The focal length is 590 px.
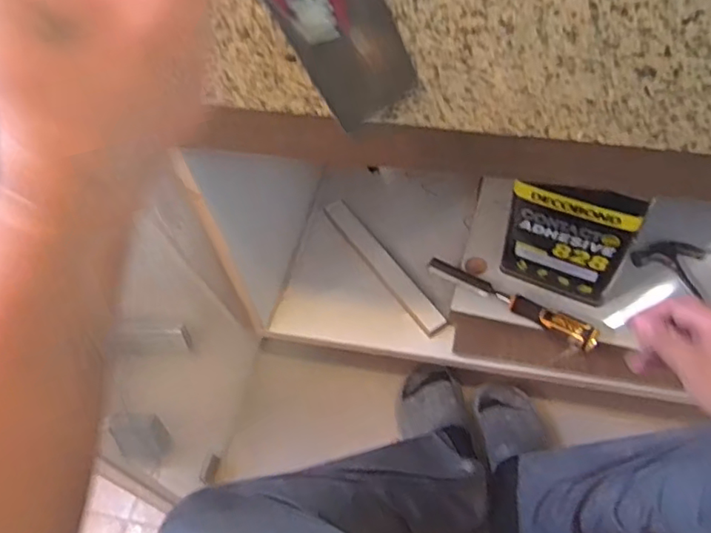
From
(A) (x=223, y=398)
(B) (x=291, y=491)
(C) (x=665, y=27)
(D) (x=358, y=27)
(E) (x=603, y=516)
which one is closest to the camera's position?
(D) (x=358, y=27)

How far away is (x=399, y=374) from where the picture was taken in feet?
3.356

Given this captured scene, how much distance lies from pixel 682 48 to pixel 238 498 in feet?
1.868

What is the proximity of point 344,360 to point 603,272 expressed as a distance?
0.486 metres

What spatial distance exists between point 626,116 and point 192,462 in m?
0.836

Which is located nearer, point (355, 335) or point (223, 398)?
point (355, 335)

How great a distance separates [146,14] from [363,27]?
0.096 metres

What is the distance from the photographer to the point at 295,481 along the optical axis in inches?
26.58

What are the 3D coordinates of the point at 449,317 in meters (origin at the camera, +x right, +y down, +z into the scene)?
(0.148, 0.080, 0.914)

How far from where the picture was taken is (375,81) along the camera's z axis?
0.254 metres

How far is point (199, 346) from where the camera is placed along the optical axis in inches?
45.47

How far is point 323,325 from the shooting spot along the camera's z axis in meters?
0.957

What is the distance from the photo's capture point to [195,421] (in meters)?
1.023

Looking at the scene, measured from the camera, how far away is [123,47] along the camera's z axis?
16.8cm

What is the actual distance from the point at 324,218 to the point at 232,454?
0.434 metres

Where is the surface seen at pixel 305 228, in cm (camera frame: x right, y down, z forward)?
(-8.8, -6.8, 105.3)

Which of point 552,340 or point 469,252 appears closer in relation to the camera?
point 552,340

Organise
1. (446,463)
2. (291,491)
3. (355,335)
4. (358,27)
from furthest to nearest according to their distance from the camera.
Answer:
(355,335)
(446,463)
(291,491)
(358,27)

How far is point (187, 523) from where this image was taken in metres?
0.584

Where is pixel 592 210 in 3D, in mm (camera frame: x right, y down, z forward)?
(298, -70, 721)

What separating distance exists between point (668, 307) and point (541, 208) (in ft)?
1.032

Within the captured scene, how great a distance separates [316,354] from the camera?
3.580ft

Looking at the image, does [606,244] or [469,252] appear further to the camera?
[469,252]
